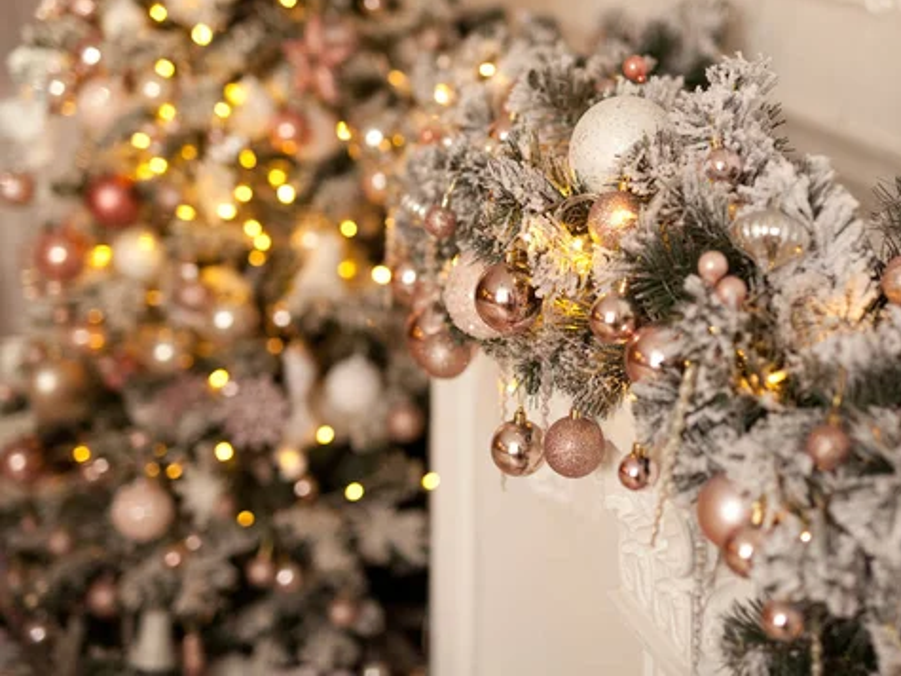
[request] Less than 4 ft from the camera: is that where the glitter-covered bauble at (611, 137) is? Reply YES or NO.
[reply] NO
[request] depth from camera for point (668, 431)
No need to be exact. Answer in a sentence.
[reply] Looking through the camera, point (668, 431) is about 4 ft away.
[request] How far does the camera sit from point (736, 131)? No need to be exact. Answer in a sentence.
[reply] In camera coordinates, point (736, 131) has a depth of 5 ft.
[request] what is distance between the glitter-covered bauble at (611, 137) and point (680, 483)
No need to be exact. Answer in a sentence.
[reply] From the glitter-covered bauble at (611, 137) to point (680, 483) it is 1 ft.
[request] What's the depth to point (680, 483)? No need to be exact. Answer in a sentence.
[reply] Along the camera's viewing axis, point (680, 483) is 4 ft out.
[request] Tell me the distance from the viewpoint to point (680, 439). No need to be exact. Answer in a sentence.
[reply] From the lens, point (680, 439) is about 4 ft away.
